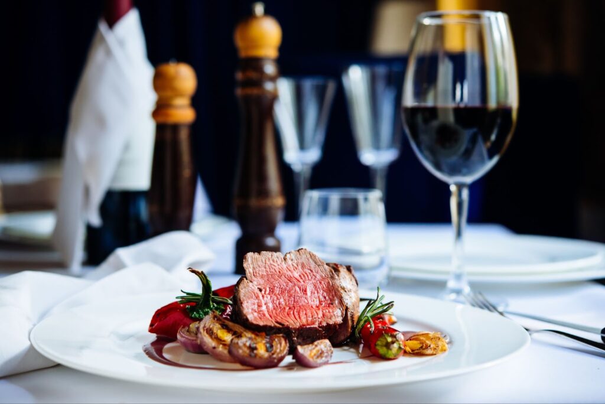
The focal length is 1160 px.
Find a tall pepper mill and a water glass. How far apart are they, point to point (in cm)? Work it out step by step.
Tall pepper mill: at (172, 149), depth ≈ 104.5 cm
Water glass: at (347, 230), depth ≈ 89.1 cm
Gap across the image ≈ 16.6 cm
Depth gap = 104.5 - 89.1 = 15.4 cm
Straight-line distance = √(gap across the image² + depth gap²) = √(16.6² + 15.4²) = 22.6 cm
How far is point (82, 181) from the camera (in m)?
1.079
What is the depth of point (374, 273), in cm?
91.8
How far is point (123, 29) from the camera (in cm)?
110.9
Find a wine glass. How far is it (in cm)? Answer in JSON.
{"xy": [459, 107], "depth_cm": 92.7}
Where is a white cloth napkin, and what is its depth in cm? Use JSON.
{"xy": [106, 132], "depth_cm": 107.4}
